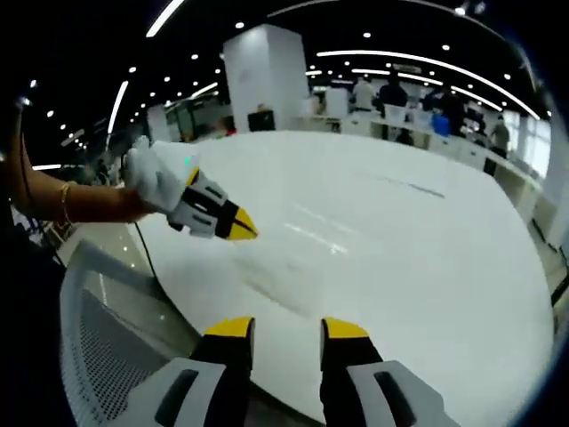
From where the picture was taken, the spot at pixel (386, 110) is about 1.71 meters away.
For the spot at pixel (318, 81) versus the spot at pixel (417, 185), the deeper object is the spot at pixel (318, 81).
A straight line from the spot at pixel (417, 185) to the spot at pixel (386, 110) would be 1.96 meters long.
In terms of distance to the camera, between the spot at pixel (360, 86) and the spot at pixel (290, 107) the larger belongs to the spot at pixel (360, 86).
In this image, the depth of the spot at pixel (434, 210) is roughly 0.36 meters.
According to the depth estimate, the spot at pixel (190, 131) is 4.04 meters from the camera.
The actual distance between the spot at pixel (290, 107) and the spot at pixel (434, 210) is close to 2.68 meters.
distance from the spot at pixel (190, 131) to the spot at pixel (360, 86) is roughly 4.19 meters
